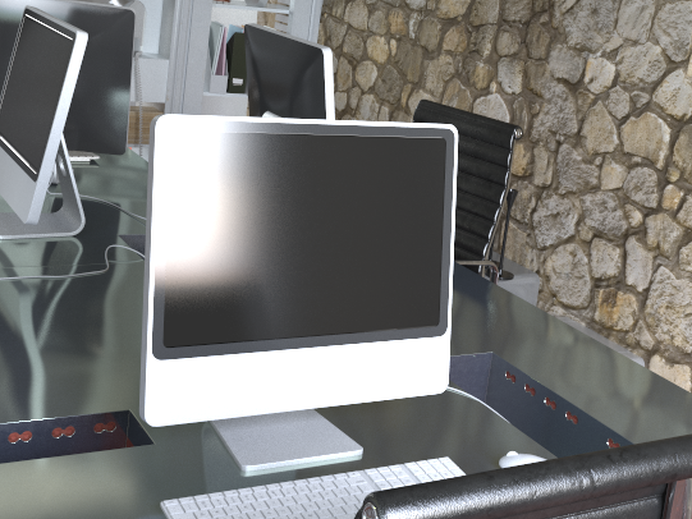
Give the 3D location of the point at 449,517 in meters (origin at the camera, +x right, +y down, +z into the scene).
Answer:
(0.09, 0.22, 1.00)

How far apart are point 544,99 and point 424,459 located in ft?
7.28

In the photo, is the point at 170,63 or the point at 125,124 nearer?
the point at 125,124

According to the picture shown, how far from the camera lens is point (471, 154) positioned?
324 centimetres

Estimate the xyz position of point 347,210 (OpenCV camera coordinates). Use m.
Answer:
(0.00, -0.07, 1.66)

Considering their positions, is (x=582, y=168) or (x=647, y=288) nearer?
(x=647, y=288)

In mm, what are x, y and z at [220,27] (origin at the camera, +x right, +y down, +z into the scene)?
(-559, -1031, 5010)

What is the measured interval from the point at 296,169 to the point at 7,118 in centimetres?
130

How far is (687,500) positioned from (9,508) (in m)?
0.82

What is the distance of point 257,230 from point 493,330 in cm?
86

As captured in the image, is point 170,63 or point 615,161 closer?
point 615,161

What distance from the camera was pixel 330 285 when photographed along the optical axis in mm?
1667

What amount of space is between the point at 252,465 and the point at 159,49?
3674 millimetres

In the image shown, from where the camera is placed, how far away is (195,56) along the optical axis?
4918 mm

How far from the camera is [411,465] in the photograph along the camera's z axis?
1.66m

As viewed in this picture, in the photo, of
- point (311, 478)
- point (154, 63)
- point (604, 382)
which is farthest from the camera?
point (154, 63)

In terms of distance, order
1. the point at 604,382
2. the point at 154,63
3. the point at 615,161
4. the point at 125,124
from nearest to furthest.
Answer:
the point at 604,382
the point at 125,124
the point at 615,161
the point at 154,63

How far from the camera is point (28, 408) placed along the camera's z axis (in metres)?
1.76

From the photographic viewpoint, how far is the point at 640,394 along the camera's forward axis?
207 centimetres

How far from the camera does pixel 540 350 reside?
7.34 feet

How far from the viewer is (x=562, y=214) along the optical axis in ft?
12.0

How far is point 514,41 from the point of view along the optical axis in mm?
3837

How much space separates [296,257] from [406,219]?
188mm
